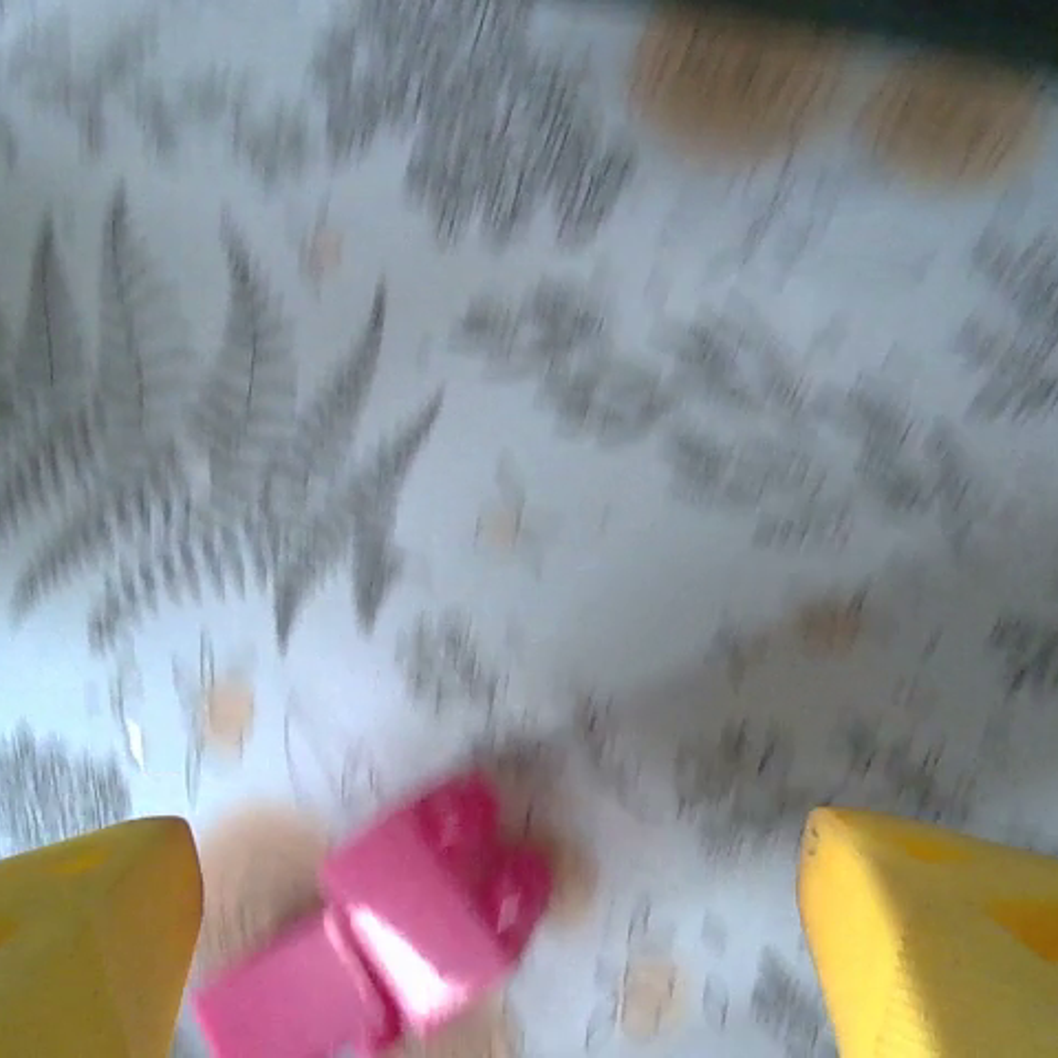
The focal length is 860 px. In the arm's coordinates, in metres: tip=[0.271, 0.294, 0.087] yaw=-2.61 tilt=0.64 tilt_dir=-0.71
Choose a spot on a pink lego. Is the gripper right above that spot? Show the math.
Pink lego: pixel (435, 904)
Spot straight below the gripper: (585, 777)
Error right in the image ~ -0.020 m
Error up in the image ~ -0.017 m
Image right, in the arm's axes = (cos(yaw), sin(yaw)) = (cos(-2.61), sin(-2.61)) = (-0.862, -0.507)
Image up, in the arm's axes = (-sin(yaw), cos(yaw)) = (0.507, -0.862)
Move = error right * image right + error up * image up = -0.020 * (-0.862, -0.507) + (-0.017) * (0.507, -0.862) = (0.009, 0.025) m
Target = tip + move = (0.271, 0.294) + (0.009, 0.025) = (0.280, 0.319) m
Distance to move = sqrt(0.009**2 + 0.025**2) = 0.027 m
Lined up (within 0.02 m)? 0.027 >= 0.02, so no
